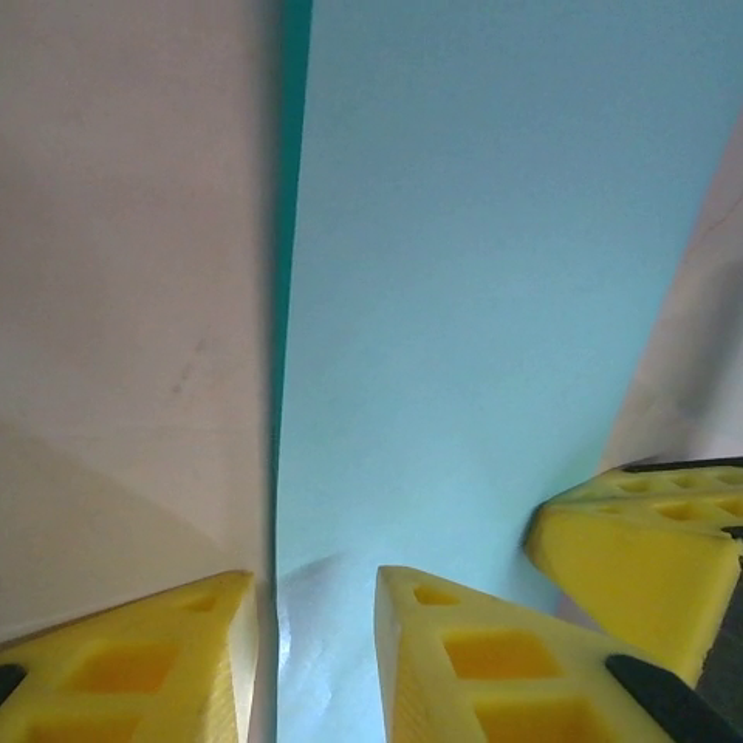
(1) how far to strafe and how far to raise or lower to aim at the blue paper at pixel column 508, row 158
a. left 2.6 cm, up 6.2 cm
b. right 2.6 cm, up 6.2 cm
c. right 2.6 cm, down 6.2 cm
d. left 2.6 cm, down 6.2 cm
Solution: b.
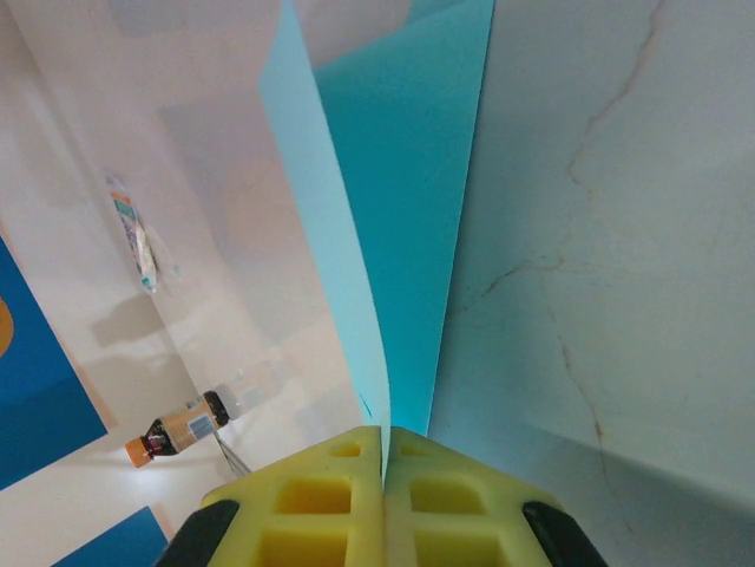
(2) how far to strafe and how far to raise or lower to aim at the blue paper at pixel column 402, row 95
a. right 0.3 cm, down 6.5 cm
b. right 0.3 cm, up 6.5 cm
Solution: b.
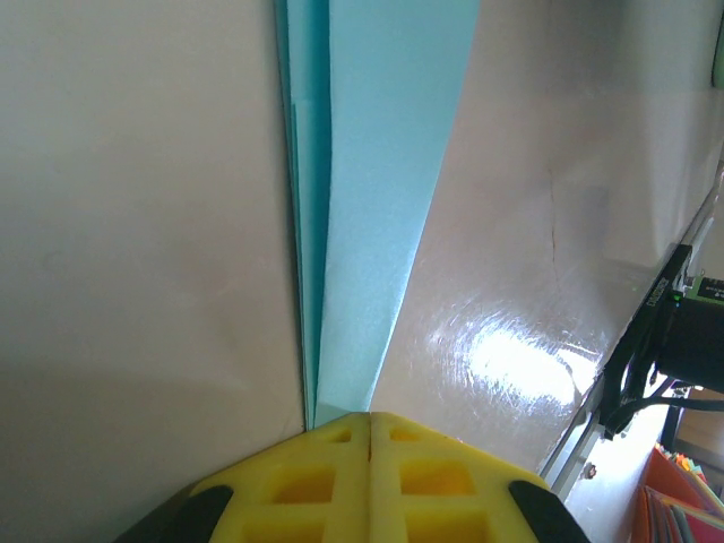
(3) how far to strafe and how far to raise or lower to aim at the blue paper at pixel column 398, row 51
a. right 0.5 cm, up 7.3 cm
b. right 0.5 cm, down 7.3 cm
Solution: a.
